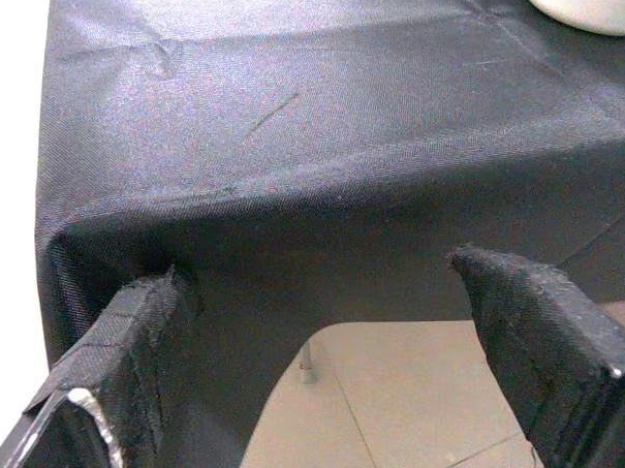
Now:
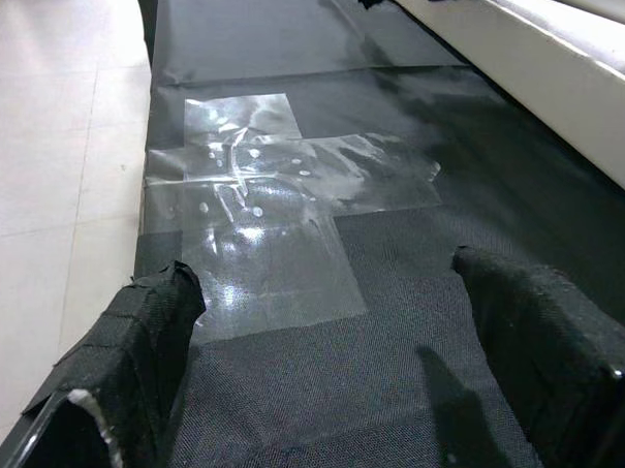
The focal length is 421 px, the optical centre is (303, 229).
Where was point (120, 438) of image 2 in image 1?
on the gripper
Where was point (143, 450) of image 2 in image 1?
on the gripper
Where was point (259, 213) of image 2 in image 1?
out of view
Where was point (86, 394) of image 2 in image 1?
on the gripper
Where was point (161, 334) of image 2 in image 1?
on the gripper
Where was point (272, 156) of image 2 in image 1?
out of view
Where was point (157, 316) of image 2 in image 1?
on the gripper
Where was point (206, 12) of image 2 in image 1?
out of view
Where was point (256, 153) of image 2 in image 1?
out of view
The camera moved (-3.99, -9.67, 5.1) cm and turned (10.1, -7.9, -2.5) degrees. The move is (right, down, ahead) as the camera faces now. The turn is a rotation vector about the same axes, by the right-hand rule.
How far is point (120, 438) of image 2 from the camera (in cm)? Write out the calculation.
Same point in image 1: it moves with the camera, so can't triangulate
Estimated depth ~ 6.4 cm
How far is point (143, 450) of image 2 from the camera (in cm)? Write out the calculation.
Same point in image 1: it moves with the camera, so can't triangulate
Estimated depth ~ 7.2 cm
